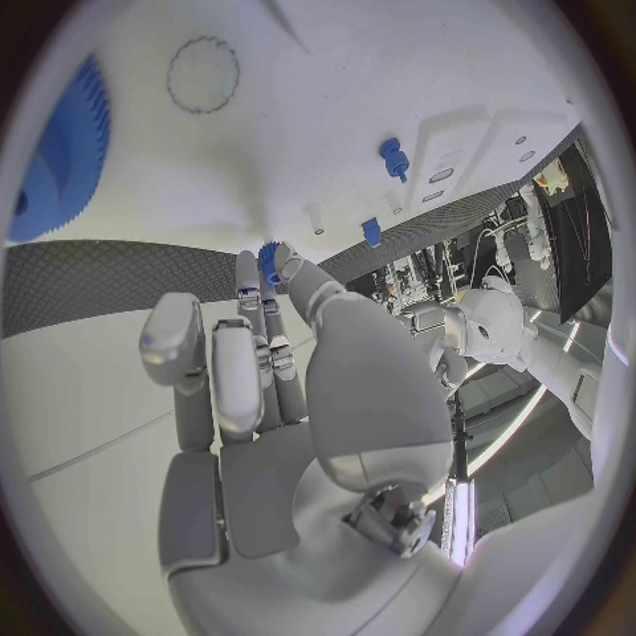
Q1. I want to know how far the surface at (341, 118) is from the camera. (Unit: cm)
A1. 6.4 centimetres

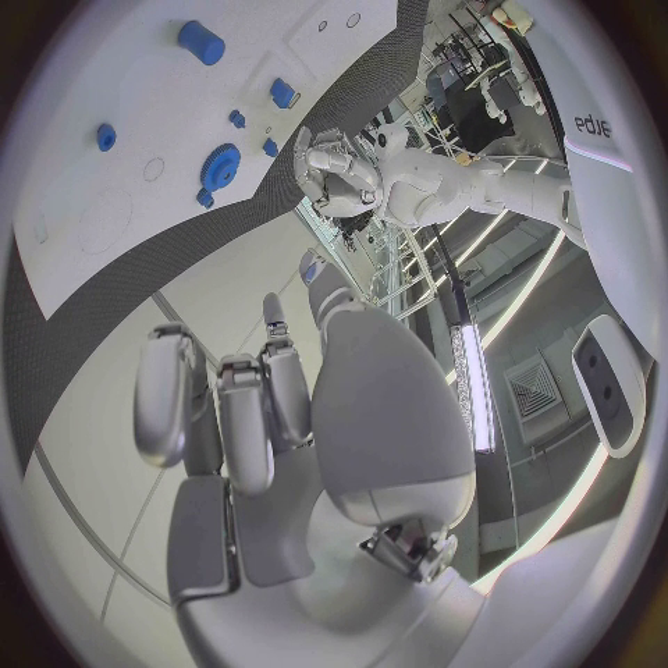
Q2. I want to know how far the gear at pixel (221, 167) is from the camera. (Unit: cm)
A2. 18.6 centimetres

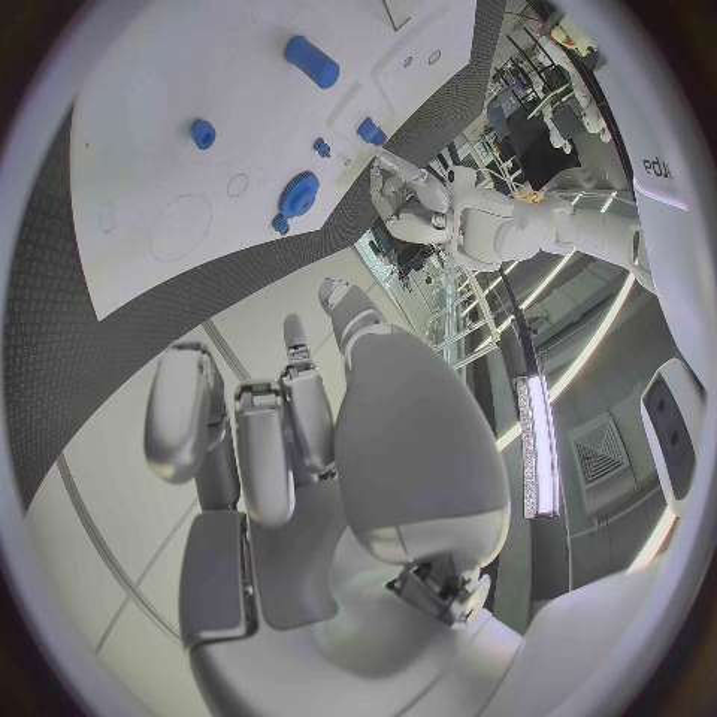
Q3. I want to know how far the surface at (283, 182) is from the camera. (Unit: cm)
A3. 20.0 centimetres

